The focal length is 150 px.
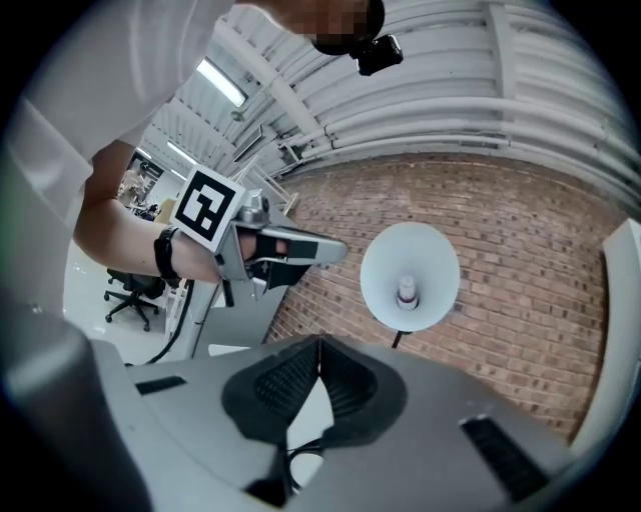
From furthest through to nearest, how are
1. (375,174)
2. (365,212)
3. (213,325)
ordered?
(375,174) → (365,212) → (213,325)

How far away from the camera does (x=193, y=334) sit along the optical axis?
2.144 feet

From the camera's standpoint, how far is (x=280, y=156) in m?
1.871

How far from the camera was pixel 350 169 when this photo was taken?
56.18 inches

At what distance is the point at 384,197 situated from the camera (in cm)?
106.2

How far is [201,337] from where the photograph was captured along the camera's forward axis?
688 mm

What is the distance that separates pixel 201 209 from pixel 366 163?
63.38 inches

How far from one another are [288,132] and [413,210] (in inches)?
79.05

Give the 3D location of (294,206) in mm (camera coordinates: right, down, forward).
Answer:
(-298, -570, 1668)

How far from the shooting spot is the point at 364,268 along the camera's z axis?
0.240m

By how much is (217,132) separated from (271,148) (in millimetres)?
1531

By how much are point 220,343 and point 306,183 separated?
1818mm

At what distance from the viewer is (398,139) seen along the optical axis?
3.275ft

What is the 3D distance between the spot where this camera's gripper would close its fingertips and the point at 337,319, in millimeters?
853

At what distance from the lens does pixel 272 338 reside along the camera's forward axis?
1.089m

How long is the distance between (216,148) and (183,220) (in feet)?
13.296

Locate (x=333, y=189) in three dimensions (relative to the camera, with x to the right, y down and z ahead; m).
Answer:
(0.118, -0.665, 1.429)

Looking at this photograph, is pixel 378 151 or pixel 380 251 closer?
pixel 380 251

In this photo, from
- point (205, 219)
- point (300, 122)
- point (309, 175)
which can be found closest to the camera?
point (205, 219)

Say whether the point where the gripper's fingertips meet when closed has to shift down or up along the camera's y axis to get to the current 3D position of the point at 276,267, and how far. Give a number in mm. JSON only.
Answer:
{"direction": "up", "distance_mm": 39}

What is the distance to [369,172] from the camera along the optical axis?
4.141 ft

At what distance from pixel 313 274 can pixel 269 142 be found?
6.360 ft

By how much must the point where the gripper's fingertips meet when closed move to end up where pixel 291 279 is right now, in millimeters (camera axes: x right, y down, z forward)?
(-34, -20, 105)

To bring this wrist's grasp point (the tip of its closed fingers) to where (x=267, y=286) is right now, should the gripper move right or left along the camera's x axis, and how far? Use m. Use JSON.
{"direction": "left", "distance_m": 0.062}

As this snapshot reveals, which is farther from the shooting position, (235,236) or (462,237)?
(462,237)

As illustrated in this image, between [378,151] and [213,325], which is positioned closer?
[213,325]

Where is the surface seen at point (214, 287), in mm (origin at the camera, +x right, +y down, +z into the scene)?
(-581, 171, 724)
